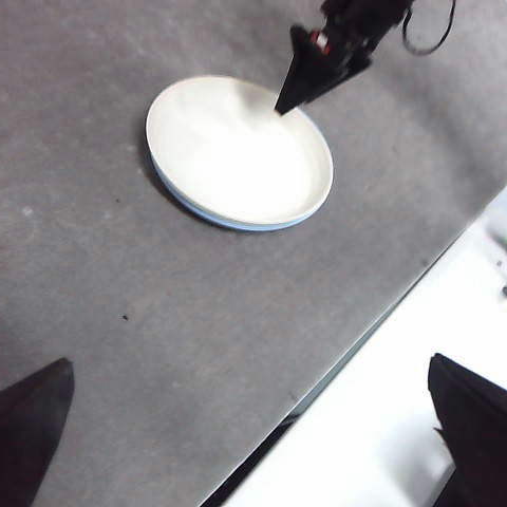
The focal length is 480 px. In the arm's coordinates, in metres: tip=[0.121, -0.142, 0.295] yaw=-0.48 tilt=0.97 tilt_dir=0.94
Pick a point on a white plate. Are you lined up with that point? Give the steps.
White plate: at (246, 166)
Where the gripper would land, going straight down: (177, 505)
Gap right in the image ~ 0.047 m
Gap up in the image ~ 0.324 m
Image right, in the arm's axes = (cos(yaw), sin(yaw)) = (cos(-0.48), sin(-0.48)) = (0.887, -0.462)
Image up, in the arm's axes = (-sin(yaw), cos(yaw)) = (0.462, 0.887)
Move = gap right * image right + gap up * image up = 0.047 * (0.887, -0.462) + 0.324 * (0.462, 0.887) = (0.191, 0.266) m
Target = tip + move = (0.121, -0.142) + (0.191, 0.266) = (0.312, 0.124) m
Distance to move = sqrt(0.191**2 + 0.266**2) = 0.327 m
Lined up (within 0.02 m)? 0.327 >= 0.02, so no
